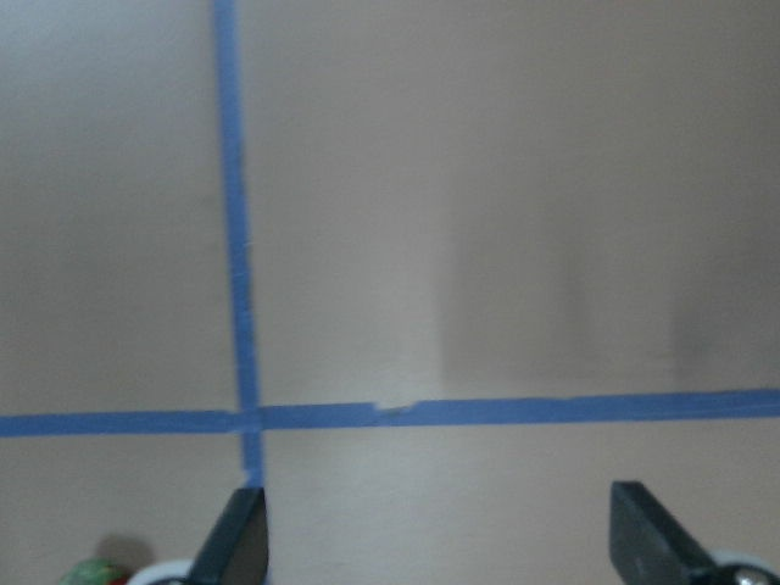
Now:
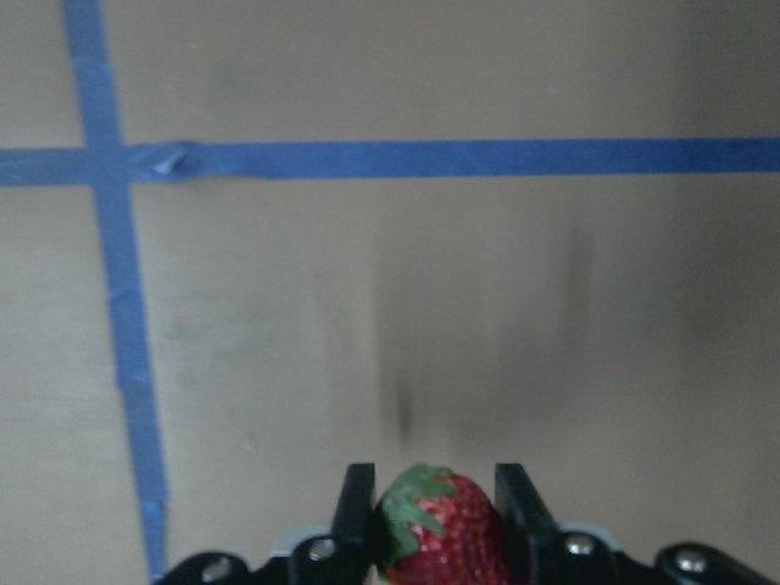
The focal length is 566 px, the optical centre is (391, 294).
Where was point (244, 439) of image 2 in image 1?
out of view
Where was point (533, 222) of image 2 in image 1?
out of view
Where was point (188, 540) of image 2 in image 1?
out of view
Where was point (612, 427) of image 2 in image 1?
out of view
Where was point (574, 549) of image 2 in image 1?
on the gripper
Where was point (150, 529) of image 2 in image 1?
out of view
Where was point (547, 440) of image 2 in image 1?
out of view
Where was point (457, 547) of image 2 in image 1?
out of view
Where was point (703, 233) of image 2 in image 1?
out of view
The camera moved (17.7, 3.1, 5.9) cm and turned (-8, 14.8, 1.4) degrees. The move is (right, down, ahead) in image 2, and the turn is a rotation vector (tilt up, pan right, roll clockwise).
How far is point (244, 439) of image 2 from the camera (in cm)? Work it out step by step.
Match in image 1: out of view, so can't triangulate
Depth ≈ 18.3 cm
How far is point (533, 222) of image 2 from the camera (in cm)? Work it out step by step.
Match in image 1: out of view, so can't triangulate
Depth ≈ 17.3 cm
